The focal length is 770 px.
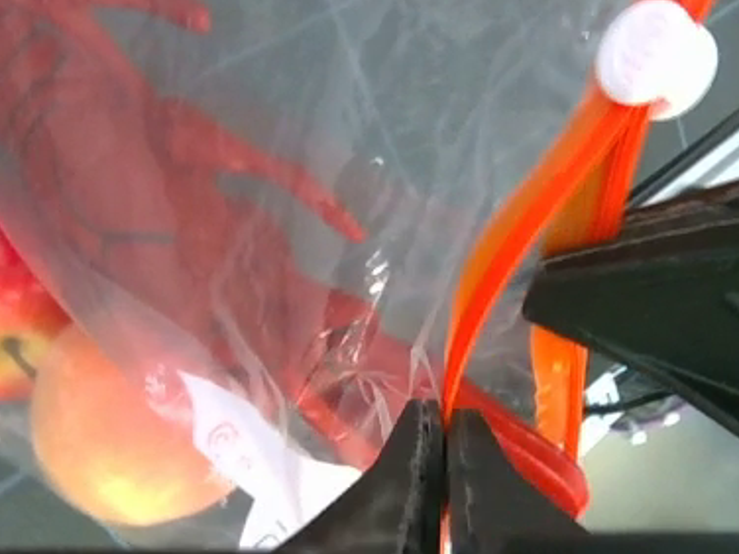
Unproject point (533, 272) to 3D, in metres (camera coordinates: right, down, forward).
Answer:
(0.030, -0.001, 0.140)

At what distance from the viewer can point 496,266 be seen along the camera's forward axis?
0.134m

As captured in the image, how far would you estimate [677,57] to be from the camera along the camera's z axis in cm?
11.0

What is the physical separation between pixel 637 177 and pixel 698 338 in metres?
0.400

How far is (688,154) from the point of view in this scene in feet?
1.699

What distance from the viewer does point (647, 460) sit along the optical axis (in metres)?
0.548

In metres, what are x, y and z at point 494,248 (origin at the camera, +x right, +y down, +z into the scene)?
(0.022, -0.005, 0.134)

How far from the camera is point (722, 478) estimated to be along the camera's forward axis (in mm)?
599

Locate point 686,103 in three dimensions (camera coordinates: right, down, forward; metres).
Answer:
(0.048, -0.027, 0.114)

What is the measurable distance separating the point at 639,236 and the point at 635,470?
469 millimetres

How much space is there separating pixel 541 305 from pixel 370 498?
5.6 cm

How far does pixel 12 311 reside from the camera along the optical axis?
260mm

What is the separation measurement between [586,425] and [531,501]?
0.439 metres

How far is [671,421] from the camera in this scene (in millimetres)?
541

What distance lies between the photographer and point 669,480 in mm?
565

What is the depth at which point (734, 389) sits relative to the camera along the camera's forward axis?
0.129 metres

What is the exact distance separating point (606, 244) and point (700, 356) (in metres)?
0.026
